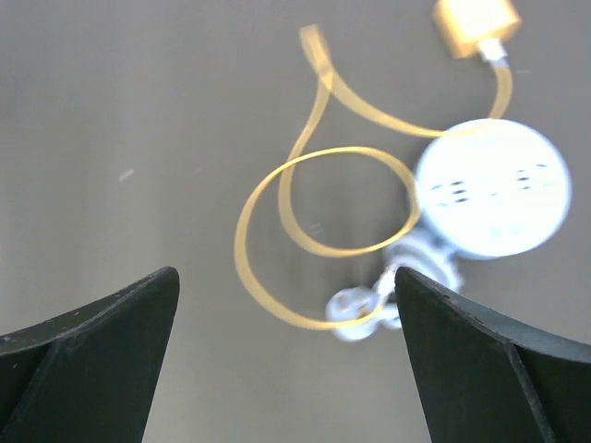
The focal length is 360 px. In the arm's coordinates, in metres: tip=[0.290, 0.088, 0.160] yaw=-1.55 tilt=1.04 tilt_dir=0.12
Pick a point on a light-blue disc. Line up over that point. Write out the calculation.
Light-blue disc: at (489, 185)
Where the gripper would land: (318, 277)
Error right in the picture ~ 0.123 m
Error up in the picture ~ 0.063 m
Picture right, in the arm's axes = (cos(yaw), sin(yaw)) = (cos(-1.55), sin(-1.55)) = (0.021, -1.000)
Picture up, in the arm's axes = (-sin(yaw), cos(yaw)) = (1.000, 0.021)
Move = error right * picture right + error up * picture up = 0.123 * (0.021, -1.000) + 0.063 * (1.000, 0.021) = (0.066, -0.122) m
Goal = tip + move = (0.290, 0.088) + (0.066, -0.122) = (0.356, -0.034) m
Length of the move = sqrt(0.066**2 + (-0.122)**2) = 0.139 m
Lined up to begin with (within 0.02 m)? 0.139 >= 0.02, so no
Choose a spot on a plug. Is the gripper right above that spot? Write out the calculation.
Plug: at (476, 22)
Where the gripper would land: (318, 277)
Error right in the picture ~ 0.125 m
Error up in the picture ~ 0.193 m
Picture right, in the arm's axes = (cos(yaw), sin(yaw)) = (cos(-1.55), sin(-1.55)) = (0.021, -1.000)
Picture up, in the arm's axes = (-sin(yaw), cos(yaw)) = (1.000, 0.021)
Move = error right * picture right + error up * picture up = 0.125 * (0.021, -1.000) + 0.193 * (1.000, 0.021) = (0.196, -0.121) m
Goal = tip + move = (0.290, 0.088) + (0.196, -0.121) = (0.486, -0.033) m
Length of the move = sqrt(0.196**2 + (-0.121)**2) = 0.230 m
Lined up (within 0.02 m)? 0.230 >= 0.02, so no
